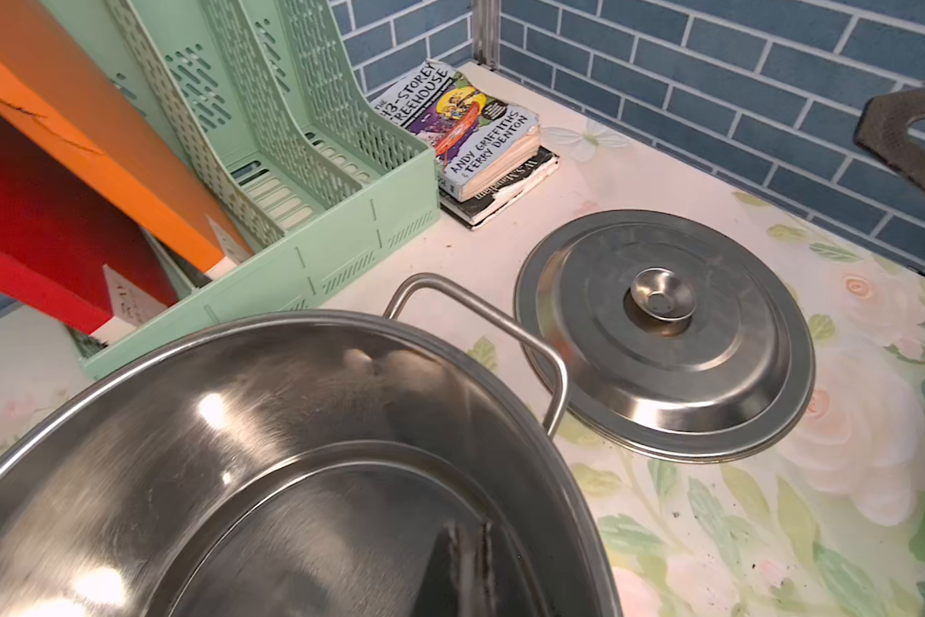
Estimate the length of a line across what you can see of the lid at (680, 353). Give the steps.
Real size ≈ 25.2 cm
Edges: (601, 212), (739, 458)
Size in pixels = √((739 - 601)² + (458 - 212)²) = 282 px
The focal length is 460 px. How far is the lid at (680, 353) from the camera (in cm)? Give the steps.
Depth = focal length · real size / size in pixels = 460 · 25.2 / 282 = 41.1 cm
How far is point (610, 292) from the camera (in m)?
0.43
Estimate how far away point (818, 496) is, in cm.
34.4
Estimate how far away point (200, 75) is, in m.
0.51
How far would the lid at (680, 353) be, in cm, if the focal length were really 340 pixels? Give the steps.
Depth = focal length · real size / size in pixels = 340 · 25.2 / 282 = 30.4 cm
